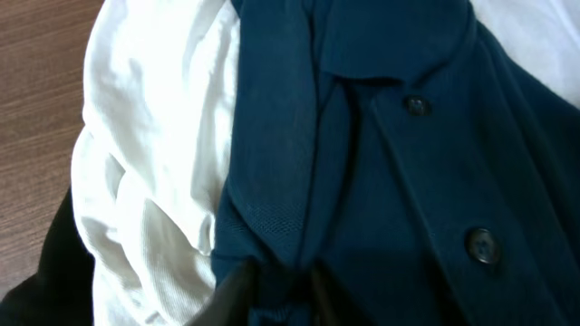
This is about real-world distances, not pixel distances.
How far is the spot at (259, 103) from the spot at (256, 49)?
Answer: ~1.4 inches
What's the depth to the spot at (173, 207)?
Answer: ~5.0 inches
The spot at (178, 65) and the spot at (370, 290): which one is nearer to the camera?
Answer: the spot at (370, 290)
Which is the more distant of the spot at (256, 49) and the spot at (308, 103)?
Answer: the spot at (256, 49)
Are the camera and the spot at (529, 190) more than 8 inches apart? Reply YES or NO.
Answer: NO
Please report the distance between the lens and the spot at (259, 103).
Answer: ~5.0 inches
